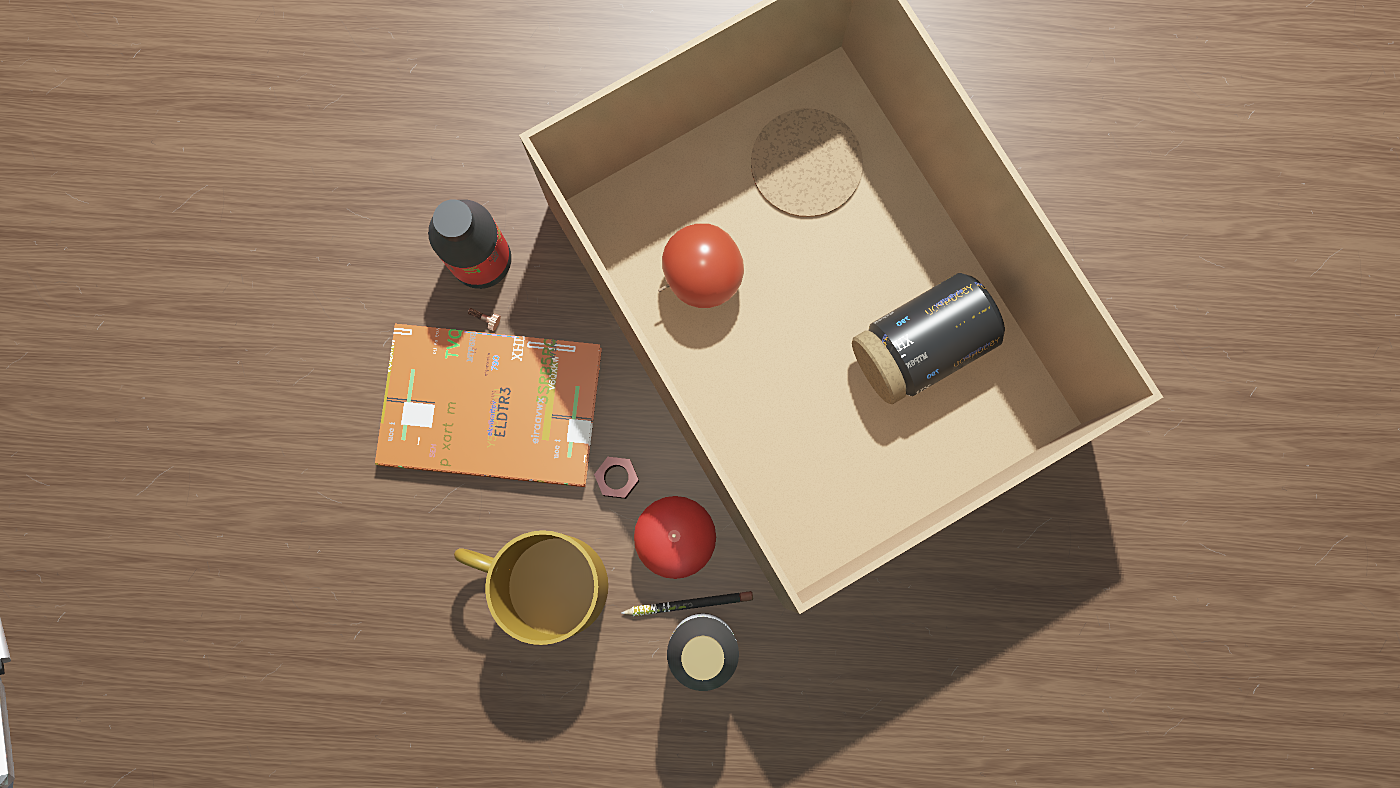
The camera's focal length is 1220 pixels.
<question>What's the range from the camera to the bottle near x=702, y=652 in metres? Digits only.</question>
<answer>0.854</answer>
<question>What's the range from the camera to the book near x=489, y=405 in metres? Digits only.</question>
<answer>1.019</answer>
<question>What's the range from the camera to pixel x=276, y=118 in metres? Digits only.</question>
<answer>1.074</answer>
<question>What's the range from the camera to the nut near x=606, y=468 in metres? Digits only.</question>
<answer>1.010</answer>
